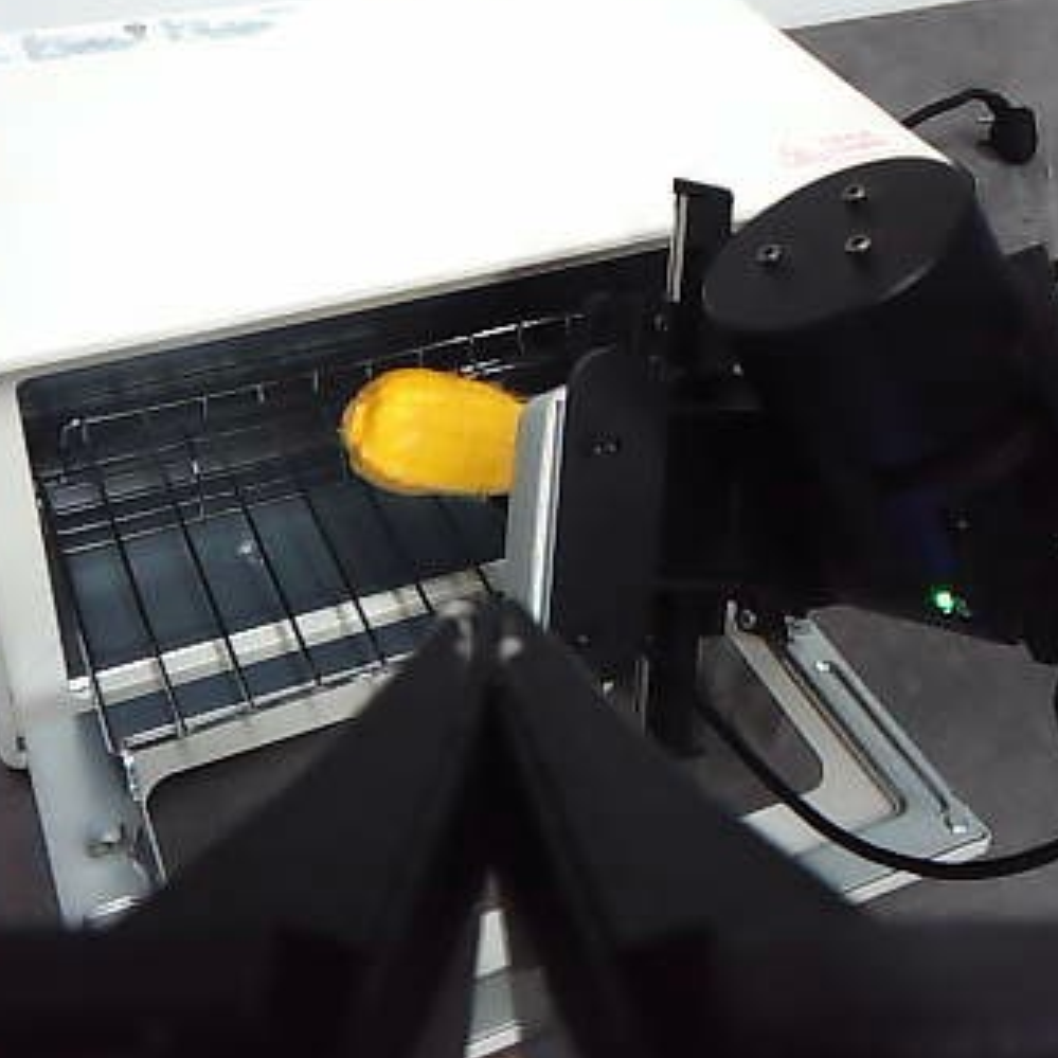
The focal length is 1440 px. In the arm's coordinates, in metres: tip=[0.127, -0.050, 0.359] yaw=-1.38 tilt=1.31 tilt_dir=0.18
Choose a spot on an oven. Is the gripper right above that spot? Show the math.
Oven: at (338, 131)
Where the gripper would land: below the picture
Gap right in the picture ~ -0.047 m
Gap up in the picture ~ 0.374 m
Picture right, in the arm's axes = (cos(yaw), sin(yaw)) = (cos(-1.38), sin(-1.38)) = (0.190, -0.982)
Picture up, in the arm's axes = (-sin(yaw), cos(yaw)) = (0.982, 0.190)
Move = gap right * picture right + gap up * picture up = -0.047 * (0.190, -0.982) + 0.374 * (0.982, 0.190) = (0.358, 0.117) m
Goal = tip + move = (0.127, -0.050) + (0.358, 0.117) = (0.485, 0.067) m
Length of the move = sqrt(0.358**2 + 0.117**2) = 0.377 m
Lined up (within 0.02 m)? 0.377 >= 0.02, so no
